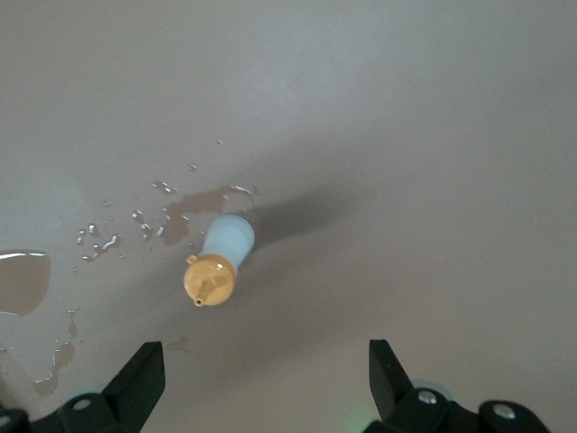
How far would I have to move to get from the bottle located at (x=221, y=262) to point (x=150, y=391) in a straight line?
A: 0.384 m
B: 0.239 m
B: 0.239 m
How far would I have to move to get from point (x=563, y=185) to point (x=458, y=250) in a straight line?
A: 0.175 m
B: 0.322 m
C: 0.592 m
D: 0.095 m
A: 0.175 m
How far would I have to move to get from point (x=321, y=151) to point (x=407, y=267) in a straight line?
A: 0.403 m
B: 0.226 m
B: 0.226 m
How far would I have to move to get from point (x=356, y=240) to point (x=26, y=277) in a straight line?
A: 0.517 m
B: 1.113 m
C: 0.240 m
A: 0.517 m
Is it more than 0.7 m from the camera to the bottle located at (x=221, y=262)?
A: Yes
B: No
B: No
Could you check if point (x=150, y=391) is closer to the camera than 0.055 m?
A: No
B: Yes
A: No
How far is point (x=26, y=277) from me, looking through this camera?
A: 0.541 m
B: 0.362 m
A: 0.541 m
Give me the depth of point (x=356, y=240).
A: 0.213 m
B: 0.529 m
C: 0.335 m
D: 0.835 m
B: 0.529 m
